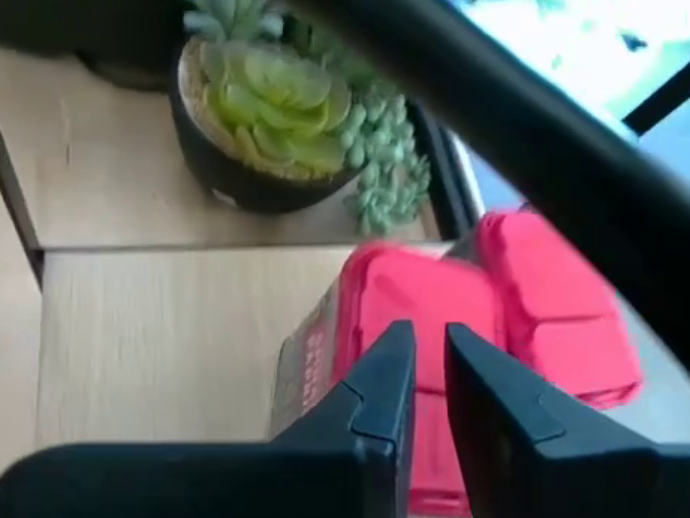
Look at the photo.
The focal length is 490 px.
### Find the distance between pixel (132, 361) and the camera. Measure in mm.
172 mm from the camera.

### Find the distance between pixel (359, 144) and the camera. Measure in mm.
224 mm from the camera.

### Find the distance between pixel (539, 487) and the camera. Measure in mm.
54 mm from the camera.

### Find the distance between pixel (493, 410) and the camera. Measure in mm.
69 mm from the camera.

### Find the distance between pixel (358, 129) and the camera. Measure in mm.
223 mm from the camera.

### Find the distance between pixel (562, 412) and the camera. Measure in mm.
63 mm from the camera.

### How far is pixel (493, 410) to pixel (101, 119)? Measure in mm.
Straight line: 259 mm.

